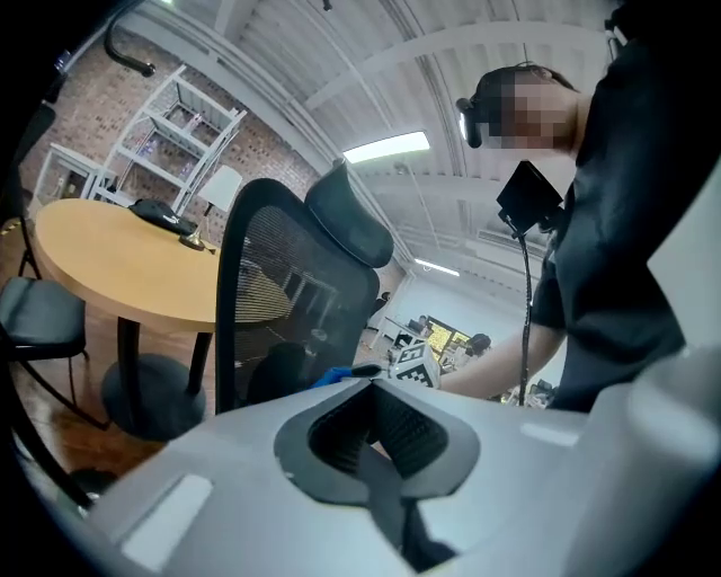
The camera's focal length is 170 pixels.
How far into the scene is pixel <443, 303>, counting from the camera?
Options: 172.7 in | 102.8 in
172.7 in
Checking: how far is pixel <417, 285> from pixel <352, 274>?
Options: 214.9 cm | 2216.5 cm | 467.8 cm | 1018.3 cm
467.8 cm
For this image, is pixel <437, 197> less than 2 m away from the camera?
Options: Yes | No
No
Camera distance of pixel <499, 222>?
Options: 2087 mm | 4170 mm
2087 mm
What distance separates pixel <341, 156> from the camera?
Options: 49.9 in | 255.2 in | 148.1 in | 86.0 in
86.0 in
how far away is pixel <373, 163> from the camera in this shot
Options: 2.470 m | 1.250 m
2.470 m
